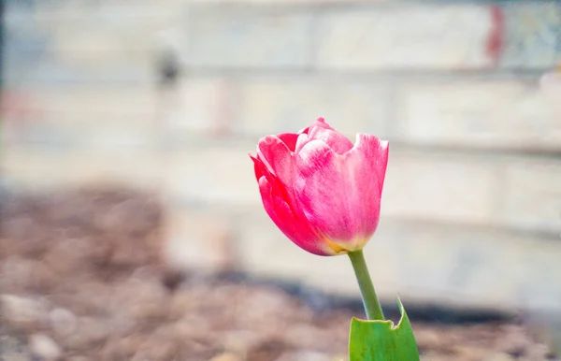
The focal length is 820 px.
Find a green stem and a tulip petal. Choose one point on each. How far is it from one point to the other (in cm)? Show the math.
Green stem: pixel (366, 286), depth ≈ 37.3 cm
Tulip petal: pixel (341, 189), depth ≈ 36.3 cm
Offset in the image plane ≈ 4.6 cm
Depth offset = 37.3 - 36.3 = 1.0 cm
Total distance = √(offset in the image plane² + depth offset²) = √(4.6² + 1.0²) = 4.7 cm
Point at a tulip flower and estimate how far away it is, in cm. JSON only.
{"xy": [334, 217], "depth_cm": 36.5}
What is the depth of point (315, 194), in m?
0.362
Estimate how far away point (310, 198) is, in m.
0.362
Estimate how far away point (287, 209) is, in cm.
37.0
